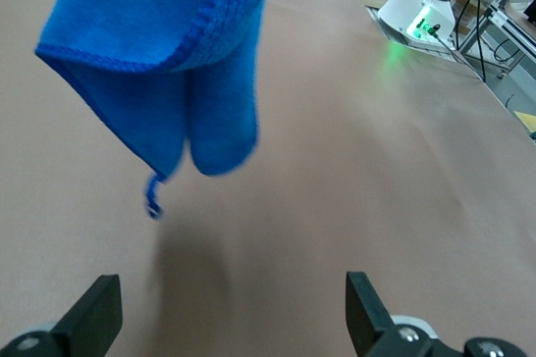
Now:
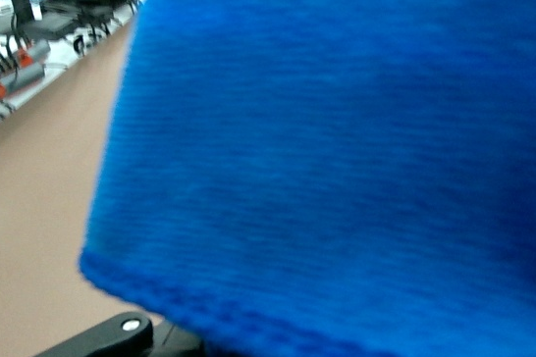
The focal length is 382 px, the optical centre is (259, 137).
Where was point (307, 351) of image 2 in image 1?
on the gripper
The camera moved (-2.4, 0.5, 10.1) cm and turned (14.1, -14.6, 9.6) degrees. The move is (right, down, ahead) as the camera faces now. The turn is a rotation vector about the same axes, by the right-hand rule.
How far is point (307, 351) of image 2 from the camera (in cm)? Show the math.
In image 1: it moves with the camera, so can't triangulate
Estimated depth ≈ 5.7 cm
